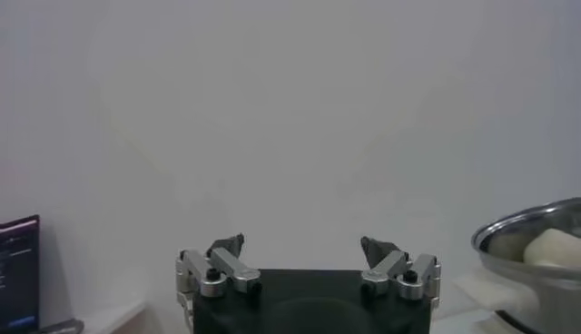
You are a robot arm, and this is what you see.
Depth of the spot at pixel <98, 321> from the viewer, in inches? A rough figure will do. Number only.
23
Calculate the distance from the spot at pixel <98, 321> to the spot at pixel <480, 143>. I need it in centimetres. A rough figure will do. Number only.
86
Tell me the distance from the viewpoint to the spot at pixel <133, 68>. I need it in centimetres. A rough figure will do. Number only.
66
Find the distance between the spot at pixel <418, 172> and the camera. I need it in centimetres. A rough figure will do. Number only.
63
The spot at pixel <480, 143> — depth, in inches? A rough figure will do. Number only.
25
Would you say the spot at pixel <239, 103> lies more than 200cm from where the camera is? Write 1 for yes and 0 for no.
0
